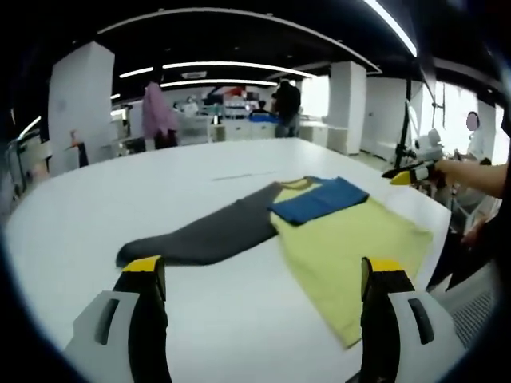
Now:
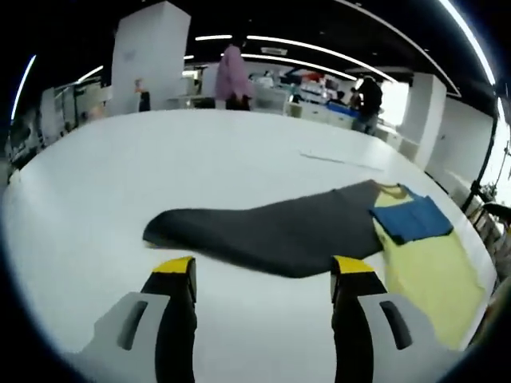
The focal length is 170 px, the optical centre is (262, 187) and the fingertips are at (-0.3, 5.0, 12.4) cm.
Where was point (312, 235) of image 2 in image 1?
[219, 236]
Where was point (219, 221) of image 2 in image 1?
[157, 242]
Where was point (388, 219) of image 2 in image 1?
[286, 209]
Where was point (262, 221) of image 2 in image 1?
[184, 236]
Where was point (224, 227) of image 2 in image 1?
[160, 245]
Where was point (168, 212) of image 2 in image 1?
[125, 244]
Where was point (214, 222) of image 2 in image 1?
[154, 243]
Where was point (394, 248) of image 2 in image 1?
[290, 230]
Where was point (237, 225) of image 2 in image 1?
[168, 242]
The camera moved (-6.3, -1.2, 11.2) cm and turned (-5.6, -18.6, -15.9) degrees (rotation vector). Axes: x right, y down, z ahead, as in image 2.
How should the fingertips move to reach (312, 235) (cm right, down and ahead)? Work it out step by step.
Match in image 1: (219, 236)
Lens distortion: too large to triangulate
Depth by eye: about 20.5 cm
Right of the camera: about 6.4 cm
Down from the camera: about 6.2 cm
From the fingertips = (right, down, depth) - fingertips = (6.4, 6.2, 20.5) - (-0.3, 5.0, 12.4) = (6.7, 1.2, 8.1) cm
Between the fingers? no
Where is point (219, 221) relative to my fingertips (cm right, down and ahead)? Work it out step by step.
Match in image 1: (157, 242)
Lens distortion: too large to triangulate
Depth by eye: about 19.7 cm
Right of the camera: about -5.1 cm
Down from the camera: about 4.1 cm
From the fingertips = (right, down, depth) - fingertips = (-5.1, 4.1, 19.7) - (-0.3, 5.0, 12.4) = (-4.8, -0.9, 7.3) cm
Between the fingers? no
